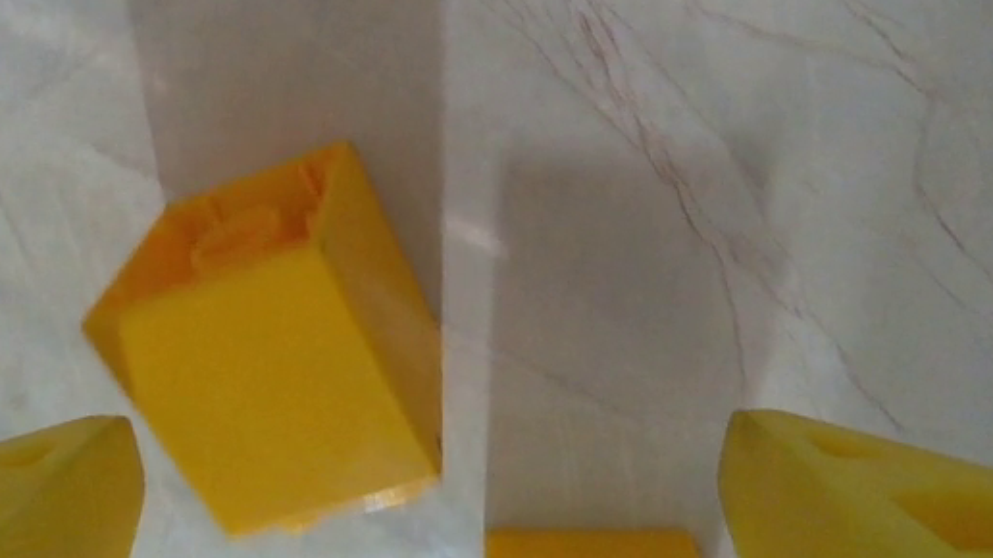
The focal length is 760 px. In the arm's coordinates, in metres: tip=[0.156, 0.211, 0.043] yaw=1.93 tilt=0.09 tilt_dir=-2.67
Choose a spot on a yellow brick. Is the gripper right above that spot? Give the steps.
Yellow brick: pixel (264, 328)
Where the gripper would land: (428, 434)
Offset right in the picture ≈ -0.019 m
Offset up in the picture ≈ 0.018 m
Picture right, in the arm's axes = (cos(yaw), sin(yaw)) = (cos(1.93), sin(1.93)) = (-0.352, 0.936)
Picture up, in the arm's axes = (-sin(yaw), cos(yaw)) = (-0.936, -0.352)
Move = offset right × picture right + offset up × picture up = -0.019 × (-0.352, 0.936) + 0.018 × (-0.936, -0.352) = (-0.010, -0.024) m
Goal = tip + move = (0.156, 0.211) + (-0.010, -0.024) = (0.146, 0.187) m
Distance to move = √((-0.010)² + (-0.024)²) = 0.026 m
Lined up (within 0.02 m)? 0.026 ≥ 0.02, so no
